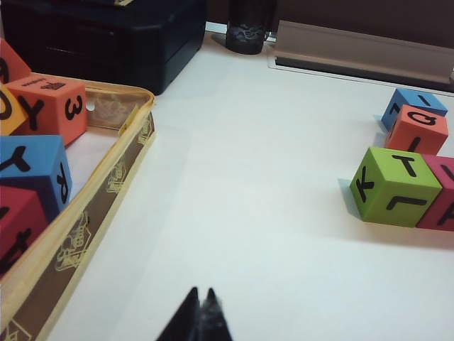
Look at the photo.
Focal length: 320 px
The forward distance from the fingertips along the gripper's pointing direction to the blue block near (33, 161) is 13.4 centimetres.
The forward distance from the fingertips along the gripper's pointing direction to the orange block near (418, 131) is 27.5 centimetres.
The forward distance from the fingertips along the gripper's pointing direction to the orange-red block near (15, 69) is 26.4 centimetres.
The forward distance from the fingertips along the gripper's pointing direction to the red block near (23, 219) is 9.0 centimetres.
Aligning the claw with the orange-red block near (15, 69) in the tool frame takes 21.1 centimetres to the left and 1.2 centimetres up.
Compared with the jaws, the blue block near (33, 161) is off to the left.
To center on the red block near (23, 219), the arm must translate left.
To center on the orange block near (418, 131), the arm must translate right.
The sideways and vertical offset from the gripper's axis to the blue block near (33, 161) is 13.0 centimetres to the left and 2.4 centimetres down.
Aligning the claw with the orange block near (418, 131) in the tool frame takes 21.3 centimetres to the right and 5.6 centimetres down.
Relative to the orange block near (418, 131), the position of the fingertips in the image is lower.
